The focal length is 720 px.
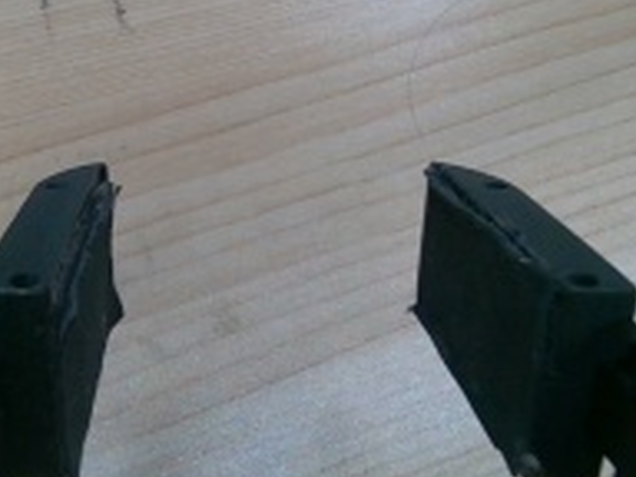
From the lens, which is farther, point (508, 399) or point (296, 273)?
point (296, 273)

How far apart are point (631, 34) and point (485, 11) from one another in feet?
0.126

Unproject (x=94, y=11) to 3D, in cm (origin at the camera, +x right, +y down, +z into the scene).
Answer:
(-6.5, -6.6, 19.8)

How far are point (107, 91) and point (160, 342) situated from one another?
0.073 meters

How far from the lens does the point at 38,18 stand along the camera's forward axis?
0.195m

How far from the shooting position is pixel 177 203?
0.550 ft

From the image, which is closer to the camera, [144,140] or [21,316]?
[21,316]

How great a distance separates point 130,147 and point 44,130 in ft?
0.078

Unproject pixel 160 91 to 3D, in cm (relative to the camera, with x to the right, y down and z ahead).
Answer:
(-4.2, -3.9, 18.5)

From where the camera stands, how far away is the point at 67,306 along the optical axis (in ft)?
0.256

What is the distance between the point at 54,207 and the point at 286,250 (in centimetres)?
8.1

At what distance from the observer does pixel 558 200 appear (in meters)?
0.178

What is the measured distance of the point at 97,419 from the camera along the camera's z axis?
0.140 meters

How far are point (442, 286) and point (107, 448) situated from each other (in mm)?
75

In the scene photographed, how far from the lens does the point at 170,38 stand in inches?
7.69

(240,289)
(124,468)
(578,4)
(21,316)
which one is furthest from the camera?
(578,4)

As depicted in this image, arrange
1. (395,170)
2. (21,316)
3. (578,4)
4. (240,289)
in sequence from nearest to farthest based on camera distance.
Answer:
(21,316) < (240,289) < (395,170) < (578,4)

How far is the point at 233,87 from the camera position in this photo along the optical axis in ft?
0.615

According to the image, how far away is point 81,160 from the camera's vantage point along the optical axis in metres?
0.171

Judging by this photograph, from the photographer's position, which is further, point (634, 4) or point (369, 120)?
point (634, 4)

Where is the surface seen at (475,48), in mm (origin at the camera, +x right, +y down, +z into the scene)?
(42, -52, 202)

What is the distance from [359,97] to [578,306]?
121 mm

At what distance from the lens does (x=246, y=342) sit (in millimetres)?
152
